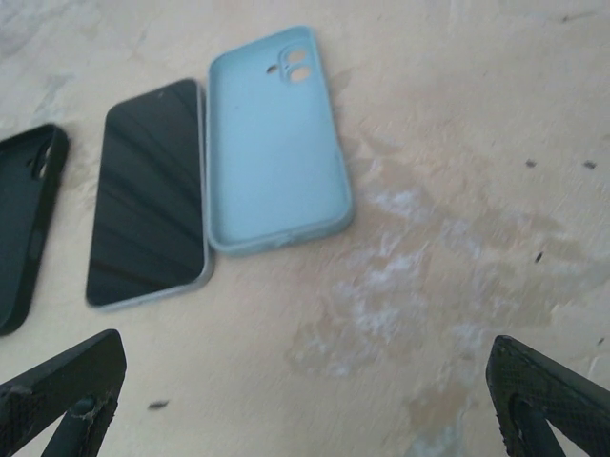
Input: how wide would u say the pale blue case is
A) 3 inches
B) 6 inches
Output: A
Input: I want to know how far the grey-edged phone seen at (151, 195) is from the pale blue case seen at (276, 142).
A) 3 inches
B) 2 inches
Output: A
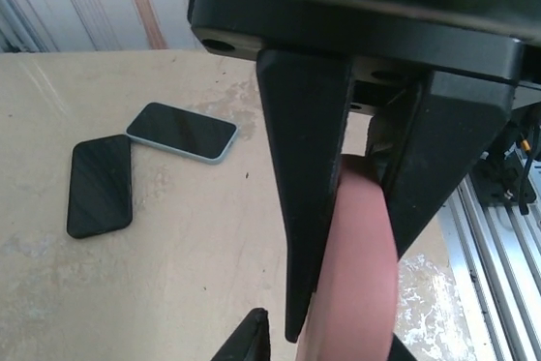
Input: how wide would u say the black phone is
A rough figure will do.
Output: 3 inches
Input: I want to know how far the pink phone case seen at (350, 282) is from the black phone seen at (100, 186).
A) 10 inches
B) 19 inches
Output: B
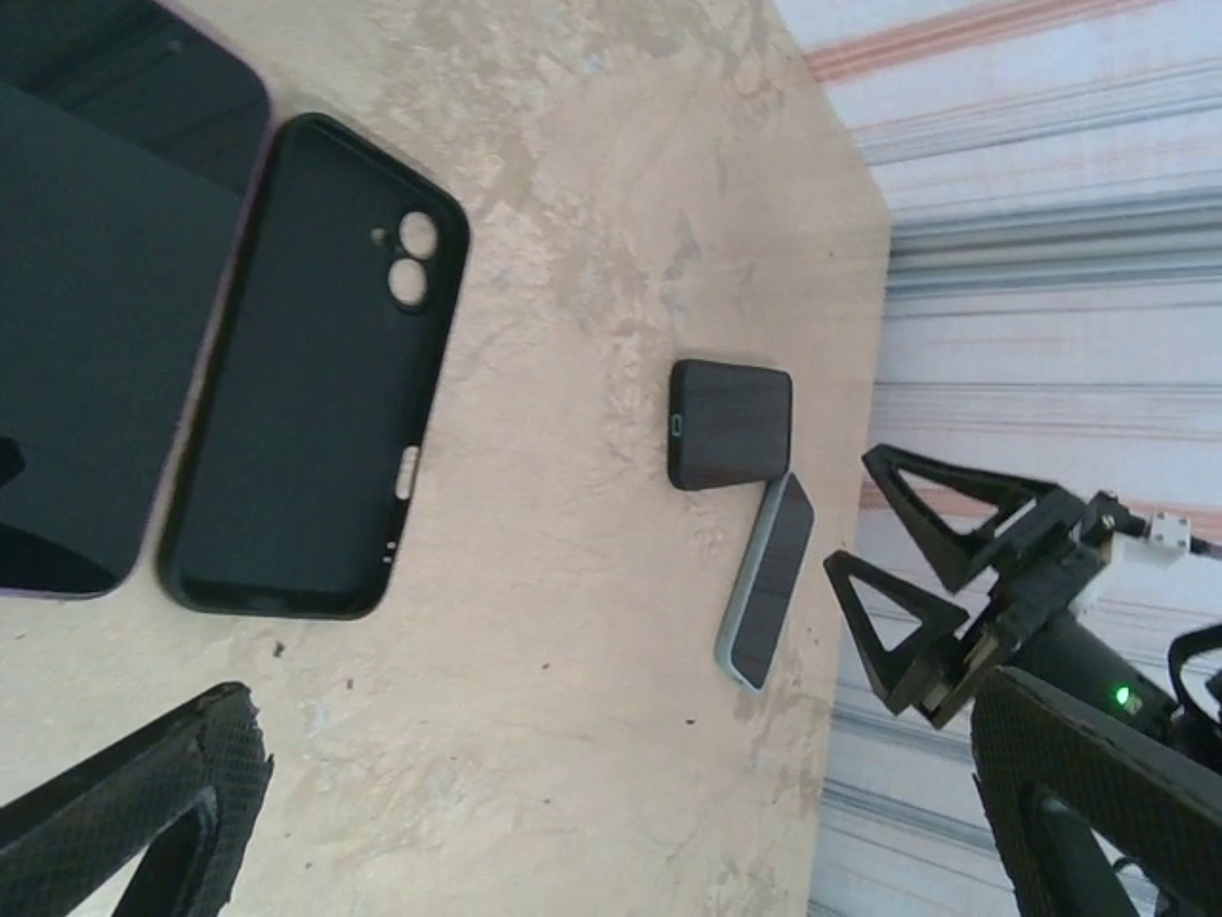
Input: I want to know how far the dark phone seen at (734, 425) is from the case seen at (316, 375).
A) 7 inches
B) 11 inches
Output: B
